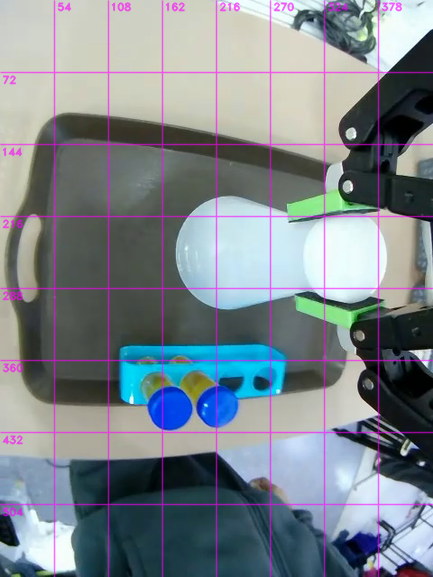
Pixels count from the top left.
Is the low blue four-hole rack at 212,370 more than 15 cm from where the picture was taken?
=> Yes.
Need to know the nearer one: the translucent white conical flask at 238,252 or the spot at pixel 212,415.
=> The translucent white conical flask at 238,252.
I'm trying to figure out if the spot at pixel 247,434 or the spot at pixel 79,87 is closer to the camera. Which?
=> The spot at pixel 79,87.
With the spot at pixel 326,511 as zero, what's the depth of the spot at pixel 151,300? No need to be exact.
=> -151 cm.
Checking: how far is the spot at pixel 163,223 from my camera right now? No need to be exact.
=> 33 cm.
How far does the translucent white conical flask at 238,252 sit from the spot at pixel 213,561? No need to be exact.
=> 34 cm.
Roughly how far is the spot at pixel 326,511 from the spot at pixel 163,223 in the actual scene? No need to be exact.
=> 239 cm.
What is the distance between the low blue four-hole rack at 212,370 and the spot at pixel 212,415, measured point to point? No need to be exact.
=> 6 cm.
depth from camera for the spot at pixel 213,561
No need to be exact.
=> 28 cm.
